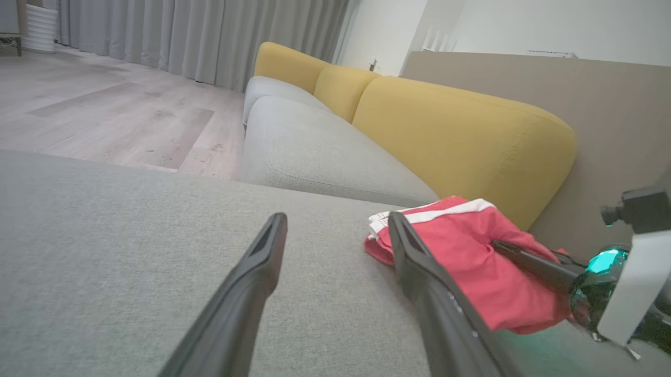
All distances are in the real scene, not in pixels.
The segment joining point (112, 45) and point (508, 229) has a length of 3.85 m.
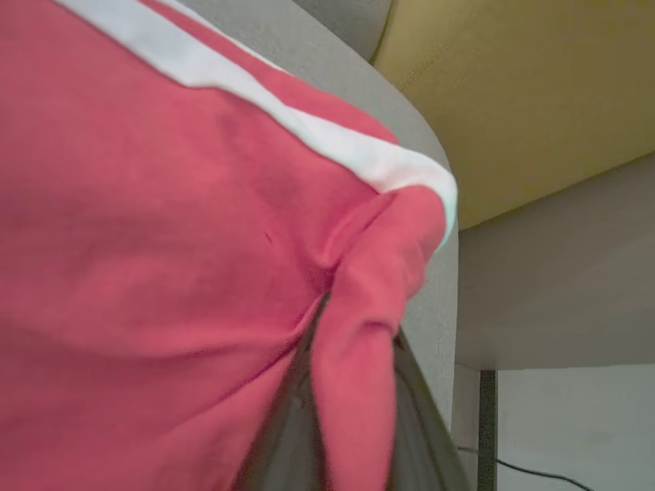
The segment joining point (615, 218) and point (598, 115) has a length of 0.14 m.
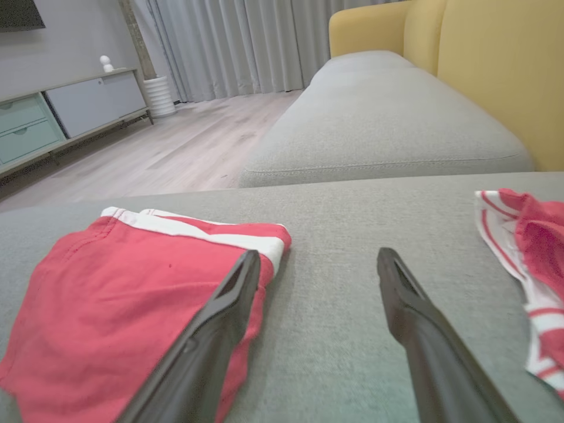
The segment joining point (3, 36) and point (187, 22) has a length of 1.77 m.
